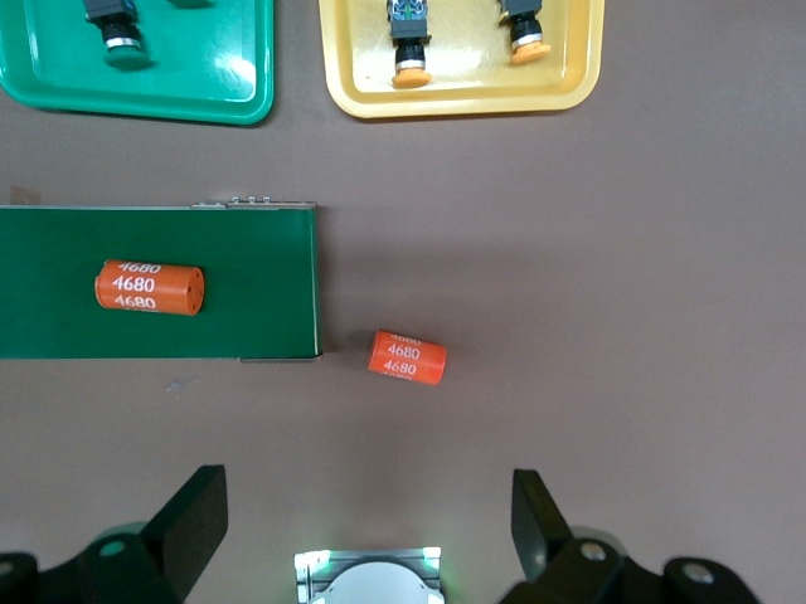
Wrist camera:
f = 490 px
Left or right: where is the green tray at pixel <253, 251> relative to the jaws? Left.
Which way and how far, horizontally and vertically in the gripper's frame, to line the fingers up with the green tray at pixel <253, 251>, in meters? It's 0.132 m left and 0.075 m up in the gripper's frame.
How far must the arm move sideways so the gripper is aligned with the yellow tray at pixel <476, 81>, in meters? 0.085 m right, roughly.
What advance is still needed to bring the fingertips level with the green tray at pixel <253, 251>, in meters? Around 0.313 m to go.
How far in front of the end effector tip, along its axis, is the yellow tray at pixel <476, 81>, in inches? 14.1 in or so.
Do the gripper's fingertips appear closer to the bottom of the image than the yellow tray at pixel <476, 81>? Yes.
